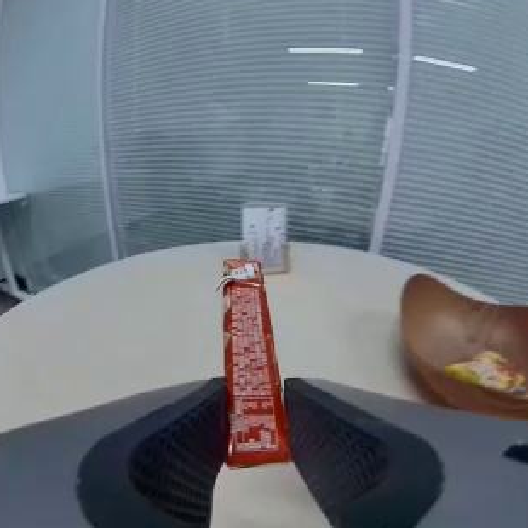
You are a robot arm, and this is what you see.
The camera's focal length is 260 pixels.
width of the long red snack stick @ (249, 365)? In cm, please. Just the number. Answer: 2.3
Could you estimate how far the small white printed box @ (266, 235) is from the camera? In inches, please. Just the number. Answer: 20.6
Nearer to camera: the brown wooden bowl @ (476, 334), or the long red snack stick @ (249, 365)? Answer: long red snack stick
